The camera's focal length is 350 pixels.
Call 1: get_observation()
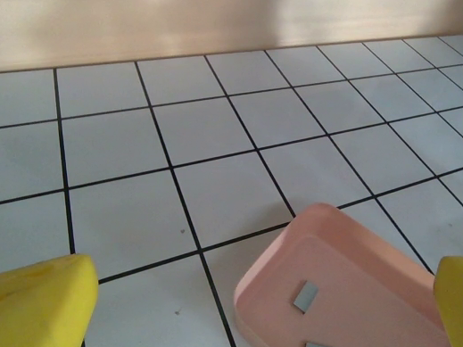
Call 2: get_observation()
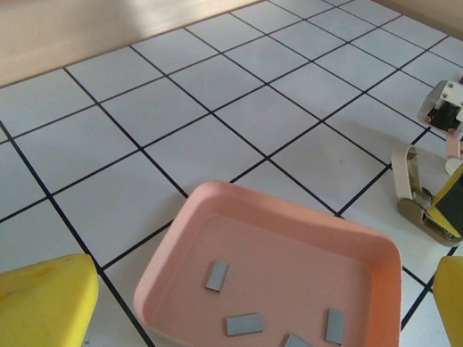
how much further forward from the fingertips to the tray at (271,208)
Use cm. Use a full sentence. For the fingertips to be even with the tray at (271,208), the arm must advance 18.9cm.
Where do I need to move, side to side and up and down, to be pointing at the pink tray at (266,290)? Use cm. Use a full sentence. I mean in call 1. The end effector points straight at the pink tray at (266,290) after shifting 0.3cm to the right and 16.8cm down.
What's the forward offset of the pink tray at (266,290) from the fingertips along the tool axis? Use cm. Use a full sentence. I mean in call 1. Ignoring sideways offset, the pink tray at (266,290) is ahead of the fingertips along the gripper's axis by 14.1cm.
